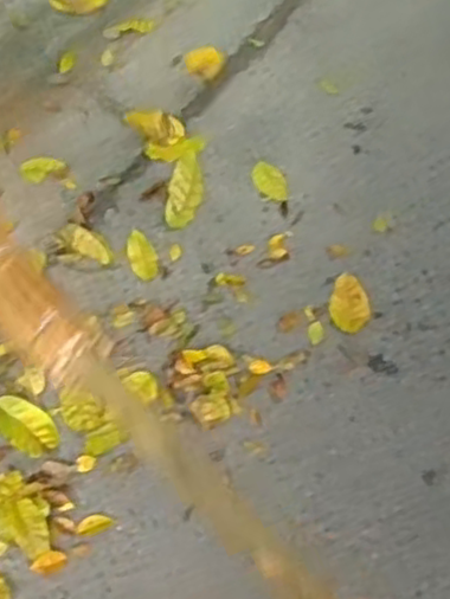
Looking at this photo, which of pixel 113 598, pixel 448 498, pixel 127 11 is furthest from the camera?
pixel 127 11

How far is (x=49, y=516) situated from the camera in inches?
48.37

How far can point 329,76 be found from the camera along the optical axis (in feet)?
5.798

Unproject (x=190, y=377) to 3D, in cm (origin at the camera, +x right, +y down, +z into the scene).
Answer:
(-6.0, 12.9, 135.8)

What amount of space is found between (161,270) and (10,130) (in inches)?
17.85

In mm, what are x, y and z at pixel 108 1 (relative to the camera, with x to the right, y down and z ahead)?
(-260, -663, 1773)

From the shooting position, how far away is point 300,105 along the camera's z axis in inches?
67.66

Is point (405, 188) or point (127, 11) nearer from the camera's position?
point (405, 188)

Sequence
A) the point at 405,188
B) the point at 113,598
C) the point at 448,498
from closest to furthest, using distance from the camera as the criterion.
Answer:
the point at 113,598 → the point at 448,498 → the point at 405,188

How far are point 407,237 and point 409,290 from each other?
0.382 feet

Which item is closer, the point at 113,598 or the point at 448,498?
the point at 113,598

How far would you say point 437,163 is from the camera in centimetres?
164.1

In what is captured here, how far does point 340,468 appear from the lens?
1.325m

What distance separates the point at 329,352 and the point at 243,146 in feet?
1.571

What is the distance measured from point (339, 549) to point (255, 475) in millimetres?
165

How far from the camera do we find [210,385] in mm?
1357

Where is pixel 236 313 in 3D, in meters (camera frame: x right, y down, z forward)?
(0.018, 0.024, 1.450)

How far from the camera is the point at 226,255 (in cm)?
151.4

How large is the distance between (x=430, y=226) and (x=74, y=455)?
795 millimetres

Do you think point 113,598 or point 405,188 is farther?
point 405,188

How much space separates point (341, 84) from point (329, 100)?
2.18 inches

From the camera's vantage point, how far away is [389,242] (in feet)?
5.124

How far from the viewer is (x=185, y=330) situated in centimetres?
141.2
